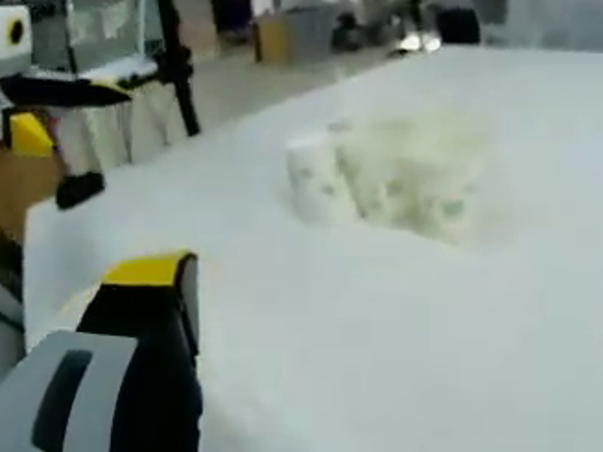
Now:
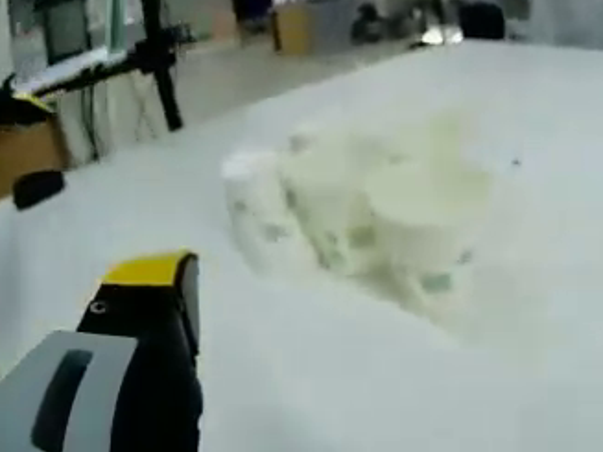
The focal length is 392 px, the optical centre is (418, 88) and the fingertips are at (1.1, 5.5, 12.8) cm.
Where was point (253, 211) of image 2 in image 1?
[314, 177]
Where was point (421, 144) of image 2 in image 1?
[416, 146]
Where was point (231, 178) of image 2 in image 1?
[294, 148]
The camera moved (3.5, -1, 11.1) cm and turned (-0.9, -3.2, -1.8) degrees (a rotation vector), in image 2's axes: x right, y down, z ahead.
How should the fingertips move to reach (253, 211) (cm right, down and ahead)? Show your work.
In image 1: (314, 177)
Lens distortion: too large to triangulate
Estimated depth ≈ 23.9 cm
Right of the camera ≈ -11.1 cm
Down from the camera ≈ 8.3 cm
From the fingertips = (right, down, depth) - fingertips = (-11.1, 8.3, 23.9) - (1.1, 5.5, 12.8) = (-12.2, 2.8, 11.1) cm
Between the fingers? no
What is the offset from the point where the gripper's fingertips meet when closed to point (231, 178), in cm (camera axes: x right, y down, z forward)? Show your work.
In image 1: (294, 148)
Lens distortion: too large to triangulate
Estimated depth ≈ 23.6 cm
Right of the camera ≈ -12.5 cm
Down from the camera ≈ 6.0 cm
From the fingertips = (right, down, depth) - fingertips = (-12.5, 6.0, 23.6) - (1.1, 5.5, 12.8) = (-13.6, 0.5, 10.8) cm
Between the fingers? no
